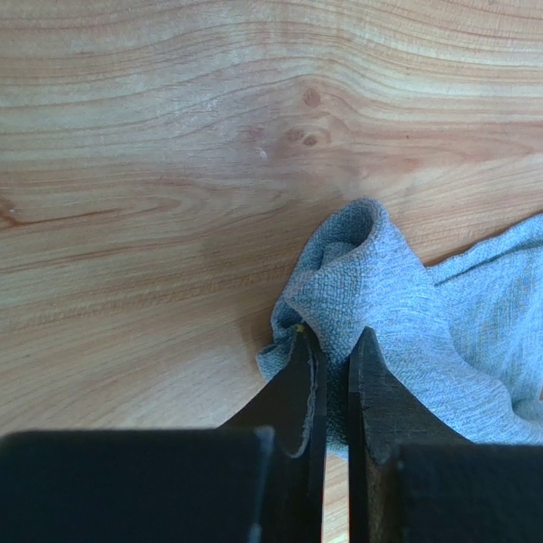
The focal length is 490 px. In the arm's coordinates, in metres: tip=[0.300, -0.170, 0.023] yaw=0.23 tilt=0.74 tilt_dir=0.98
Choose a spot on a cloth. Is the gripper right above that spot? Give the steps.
Cloth: at (461, 314)
Going straight down, the gripper lands at: (312, 316)
Offset right in the picture ≈ 0.066 m
Offset up in the picture ≈ -0.016 m
Picture right, in the arm's axes = (cos(yaw), sin(yaw)) = (cos(0.23), sin(0.23)) = (0.974, 0.228)
Picture up, in the arm's axes = (-sin(yaw), cos(yaw)) = (-0.228, 0.974)
Move = offset right × picture right + offset up × picture up = 0.066 × (0.974, 0.228) + (-0.016) × (-0.228, 0.974) = (0.068, -0.001) m
Target = tip + move = (0.300, -0.170) + (0.068, -0.001) = (0.368, -0.171) m
Length of the move = √(0.068² + (-0.001)²) = 0.068 m
Lined up (within 0.02 m)? 0.068 ≥ 0.02, so no
